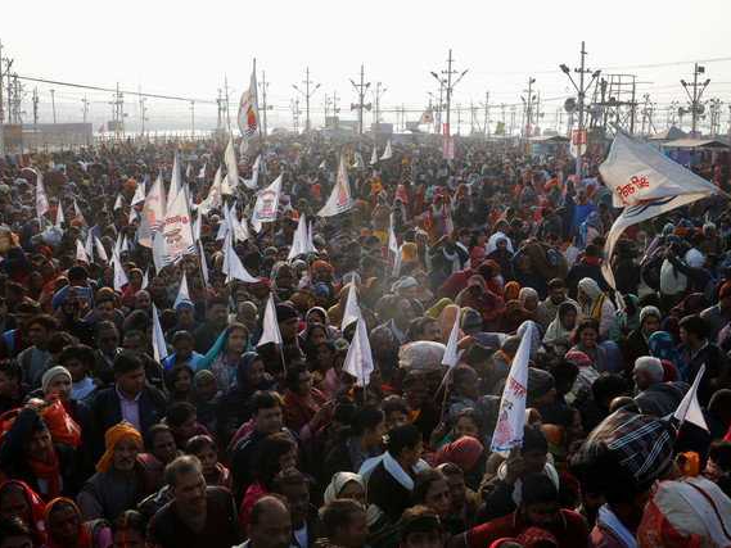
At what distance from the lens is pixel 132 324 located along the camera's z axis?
269 inches

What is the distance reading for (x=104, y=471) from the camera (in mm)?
4269

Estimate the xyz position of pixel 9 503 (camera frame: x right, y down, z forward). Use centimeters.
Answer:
(-171, 111, 378)

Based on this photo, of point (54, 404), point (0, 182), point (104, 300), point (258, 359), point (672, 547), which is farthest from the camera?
point (0, 182)

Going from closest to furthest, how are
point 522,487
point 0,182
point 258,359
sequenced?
1. point 522,487
2. point 258,359
3. point 0,182

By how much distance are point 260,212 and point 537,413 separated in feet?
26.5

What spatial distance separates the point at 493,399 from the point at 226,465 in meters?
1.81

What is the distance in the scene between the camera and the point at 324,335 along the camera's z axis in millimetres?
6416

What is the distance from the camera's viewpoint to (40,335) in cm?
595

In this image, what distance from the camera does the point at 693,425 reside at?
14.9 ft

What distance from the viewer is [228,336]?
19.3 ft

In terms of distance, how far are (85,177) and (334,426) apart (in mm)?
17829

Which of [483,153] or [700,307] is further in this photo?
[483,153]

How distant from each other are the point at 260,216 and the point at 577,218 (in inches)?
213

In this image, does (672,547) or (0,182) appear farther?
(0,182)

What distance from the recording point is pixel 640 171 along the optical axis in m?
5.70

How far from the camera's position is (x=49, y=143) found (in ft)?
197

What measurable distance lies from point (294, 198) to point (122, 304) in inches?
405

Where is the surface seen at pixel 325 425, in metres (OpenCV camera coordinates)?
(-0.24, 0.93, 4.83)

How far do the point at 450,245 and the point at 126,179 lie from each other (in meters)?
15.7

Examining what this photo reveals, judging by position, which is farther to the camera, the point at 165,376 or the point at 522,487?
the point at 165,376

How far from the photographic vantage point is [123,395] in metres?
5.04

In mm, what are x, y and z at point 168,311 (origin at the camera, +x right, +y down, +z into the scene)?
(-1792, 340, 7177)
